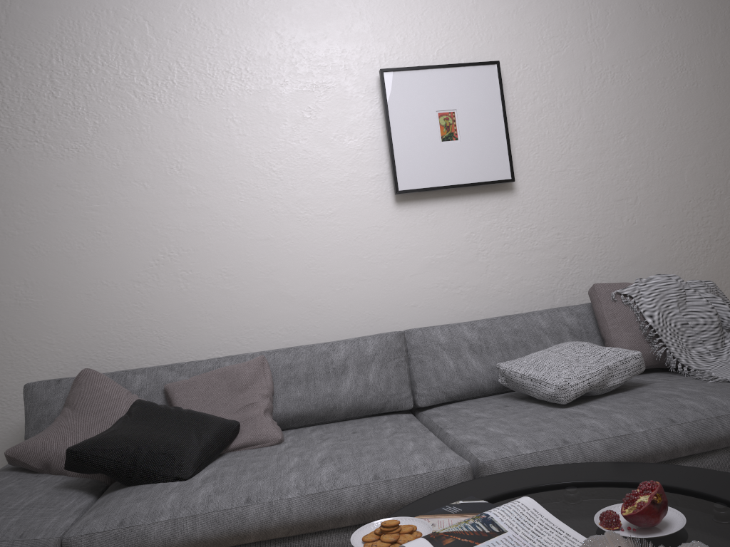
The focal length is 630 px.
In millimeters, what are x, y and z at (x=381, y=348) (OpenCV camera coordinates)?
(-37, 300, 2546)

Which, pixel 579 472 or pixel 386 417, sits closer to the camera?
pixel 579 472

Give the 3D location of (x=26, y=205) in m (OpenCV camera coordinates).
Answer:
(-1.54, -0.29, 2.66)

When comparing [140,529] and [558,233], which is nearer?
[140,529]

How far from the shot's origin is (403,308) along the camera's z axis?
2.93 m

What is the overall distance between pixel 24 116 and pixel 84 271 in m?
0.70

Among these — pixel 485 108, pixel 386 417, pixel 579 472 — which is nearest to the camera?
pixel 579 472

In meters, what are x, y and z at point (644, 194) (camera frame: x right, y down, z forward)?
(1.27, -0.40, 3.16)

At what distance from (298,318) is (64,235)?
3.44 feet

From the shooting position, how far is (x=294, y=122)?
287 centimetres

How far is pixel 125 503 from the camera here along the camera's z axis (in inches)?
68.3

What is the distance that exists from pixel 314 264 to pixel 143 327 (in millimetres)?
782

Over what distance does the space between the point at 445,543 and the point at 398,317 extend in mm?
1802

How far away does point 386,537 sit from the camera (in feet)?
4.10

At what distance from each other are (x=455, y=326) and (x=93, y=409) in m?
1.42

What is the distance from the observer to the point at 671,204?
10.5 ft

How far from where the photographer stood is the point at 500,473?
1.61 meters

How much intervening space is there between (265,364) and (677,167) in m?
2.26

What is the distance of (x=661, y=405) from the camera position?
203 centimetres

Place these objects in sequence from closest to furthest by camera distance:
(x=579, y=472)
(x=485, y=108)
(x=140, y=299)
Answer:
(x=579, y=472), (x=140, y=299), (x=485, y=108)

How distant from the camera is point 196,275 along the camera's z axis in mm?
2774

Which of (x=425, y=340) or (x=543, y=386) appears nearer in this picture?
(x=543, y=386)

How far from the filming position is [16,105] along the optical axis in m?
2.66
